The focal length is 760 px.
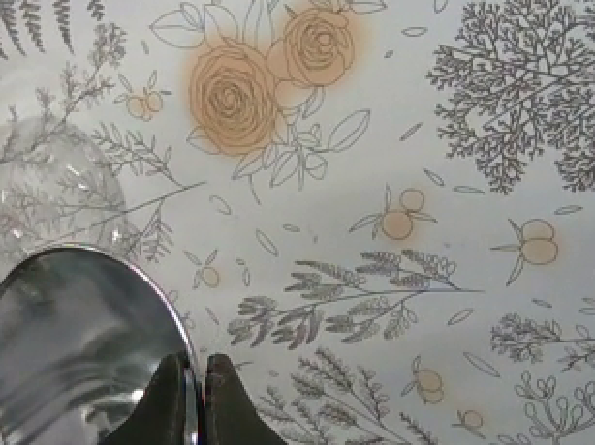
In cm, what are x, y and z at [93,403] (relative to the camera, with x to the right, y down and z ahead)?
(-4.7, 4.2, 17.1)

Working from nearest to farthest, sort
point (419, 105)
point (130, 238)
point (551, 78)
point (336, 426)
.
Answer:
point (551, 78) < point (419, 105) < point (336, 426) < point (130, 238)

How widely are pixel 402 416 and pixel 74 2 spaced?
213 mm

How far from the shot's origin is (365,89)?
0.262 meters

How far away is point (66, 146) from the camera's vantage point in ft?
1.116

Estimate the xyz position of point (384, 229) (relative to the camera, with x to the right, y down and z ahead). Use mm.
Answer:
(30, 3, 275)

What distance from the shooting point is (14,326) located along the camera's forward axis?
16.4 centimetres

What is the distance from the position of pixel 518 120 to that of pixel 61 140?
20.0 cm

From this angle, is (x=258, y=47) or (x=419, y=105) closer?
(x=419, y=105)

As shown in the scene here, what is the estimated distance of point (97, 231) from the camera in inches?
13.64

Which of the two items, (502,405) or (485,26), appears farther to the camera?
(502,405)

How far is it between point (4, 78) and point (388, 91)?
190 mm

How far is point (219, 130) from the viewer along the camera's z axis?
0.972ft

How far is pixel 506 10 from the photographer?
23.4 cm

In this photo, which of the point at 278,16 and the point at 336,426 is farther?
the point at 336,426

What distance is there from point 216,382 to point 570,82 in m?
0.156

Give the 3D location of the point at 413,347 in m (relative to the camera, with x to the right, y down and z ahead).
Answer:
(0.042, 0.046, 0.283)

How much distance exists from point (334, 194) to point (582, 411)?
110mm

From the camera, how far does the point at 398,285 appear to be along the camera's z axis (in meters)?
0.278

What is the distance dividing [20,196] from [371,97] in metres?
0.193

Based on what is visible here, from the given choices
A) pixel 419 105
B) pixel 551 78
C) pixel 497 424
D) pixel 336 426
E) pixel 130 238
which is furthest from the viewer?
pixel 130 238

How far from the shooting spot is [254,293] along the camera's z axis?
1.023 feet

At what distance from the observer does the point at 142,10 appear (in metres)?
0.297
